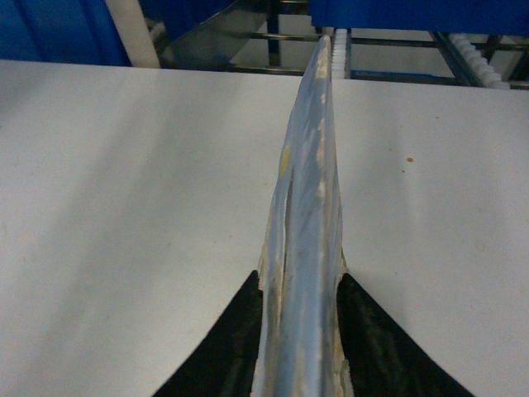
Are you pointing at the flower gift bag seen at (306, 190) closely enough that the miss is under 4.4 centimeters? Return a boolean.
true
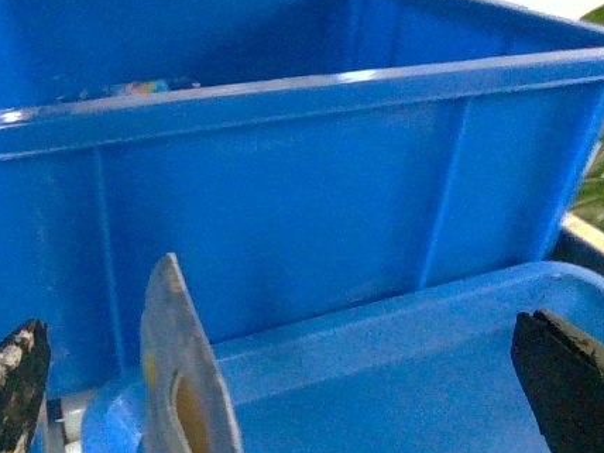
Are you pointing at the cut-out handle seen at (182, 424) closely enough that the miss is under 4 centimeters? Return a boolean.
false
